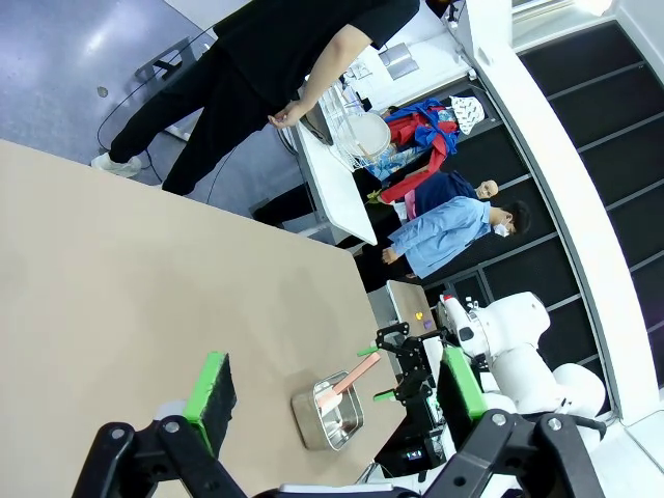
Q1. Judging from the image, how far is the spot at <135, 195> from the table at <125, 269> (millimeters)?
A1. Roughly 121 mm.

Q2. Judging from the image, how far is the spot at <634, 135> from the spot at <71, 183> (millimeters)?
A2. Roughly 3646 mm.

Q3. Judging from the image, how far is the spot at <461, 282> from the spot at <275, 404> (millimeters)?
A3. Roughly 2678 mm.

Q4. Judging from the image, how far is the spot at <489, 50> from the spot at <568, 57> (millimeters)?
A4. Roughly 771 mm.

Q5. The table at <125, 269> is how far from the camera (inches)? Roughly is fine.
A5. Roughly 17 in.

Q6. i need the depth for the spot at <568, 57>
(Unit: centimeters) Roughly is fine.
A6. Roughly 263 cm.

